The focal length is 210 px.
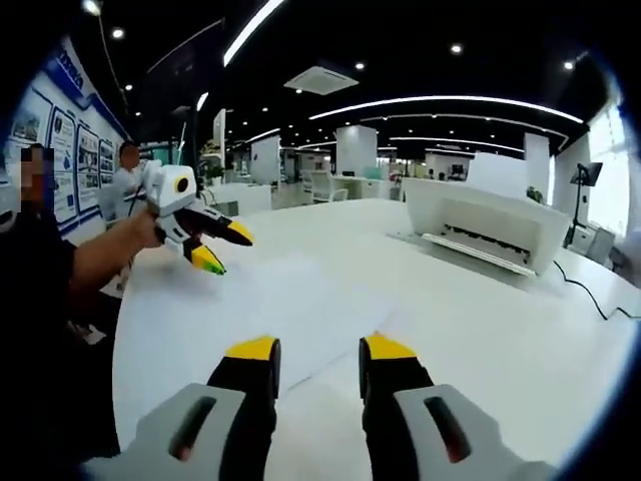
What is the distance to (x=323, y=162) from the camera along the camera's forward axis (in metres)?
5.310

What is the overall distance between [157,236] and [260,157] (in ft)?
9.370

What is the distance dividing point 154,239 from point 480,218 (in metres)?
0.626

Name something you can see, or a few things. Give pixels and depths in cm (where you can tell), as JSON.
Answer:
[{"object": "papers", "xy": [270, 311], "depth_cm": 23.7}, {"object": "white printer", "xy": [491, 220], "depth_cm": 34.8}, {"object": "cable", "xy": [591, 296]}]

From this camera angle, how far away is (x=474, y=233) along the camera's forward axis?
1.372ft

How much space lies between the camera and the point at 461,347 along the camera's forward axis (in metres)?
0.165

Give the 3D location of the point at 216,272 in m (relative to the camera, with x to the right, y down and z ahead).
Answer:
(-0.133, 0.037, 0.250)

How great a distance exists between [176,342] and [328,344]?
16.1 centimetres

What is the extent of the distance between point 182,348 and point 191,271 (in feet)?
0.610

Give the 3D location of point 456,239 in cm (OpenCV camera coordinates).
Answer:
(33.1, -0.9, 43.5)

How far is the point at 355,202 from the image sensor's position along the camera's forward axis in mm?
970

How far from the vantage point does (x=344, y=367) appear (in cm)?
16.2

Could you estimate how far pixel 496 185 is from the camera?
1.567ft

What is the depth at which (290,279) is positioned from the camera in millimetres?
314

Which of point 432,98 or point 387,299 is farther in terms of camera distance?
point 432,98

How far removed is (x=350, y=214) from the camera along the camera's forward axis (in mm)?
727

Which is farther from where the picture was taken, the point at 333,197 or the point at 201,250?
the point at 333,197

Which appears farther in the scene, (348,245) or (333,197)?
(333,197)
